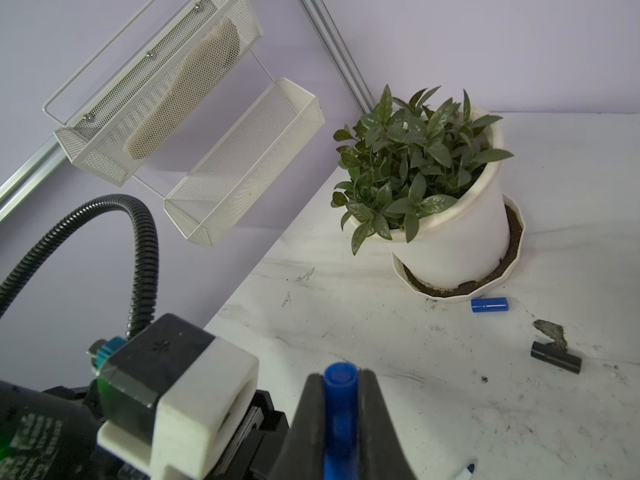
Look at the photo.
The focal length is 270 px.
Q: How far away from the viewer does pixel <307, 251> sit (mm)? Roughly is fine. Number only.
A: 560
Q: How far away from the viewer does pixel <228, 379> sit (mm)? Roughly is fine. Number only.
A: 101
Q: How far away from the viewer does pixel <293, 458> sit (mm)? Roughly is fine. Number only.
A: 62
Q: How far away from the viewer does pixel <534, 96> sit (mm)? Roughly is fine. Number only.
A: 365
Q: How far away from the viewer does pixel <561, 66> sit (mm)? Roughly is fine. Number only.
A: 315
